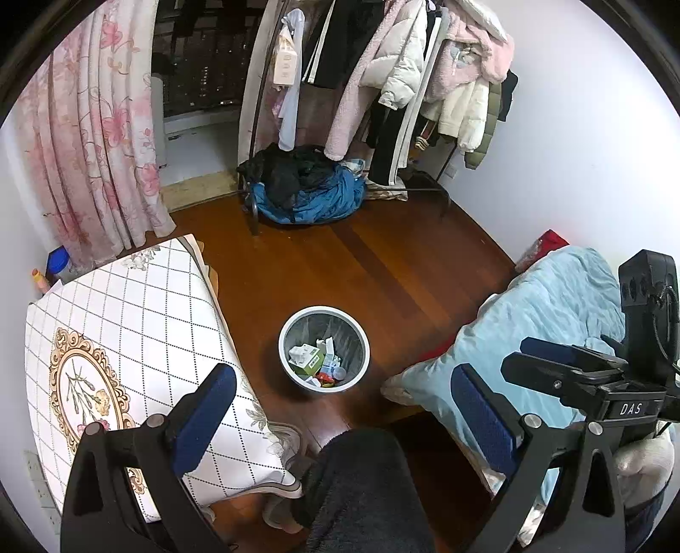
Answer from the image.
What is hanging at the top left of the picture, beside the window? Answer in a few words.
A pink floral curtain
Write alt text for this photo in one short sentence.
A wrist or gripper camera looks down at a bedroom with a clothes rack, a bed, a covered table and a trash bin on the floor.
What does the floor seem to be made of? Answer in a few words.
Reddish-brown wood
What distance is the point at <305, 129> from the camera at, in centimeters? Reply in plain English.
Roughly 121.8 centimeters.
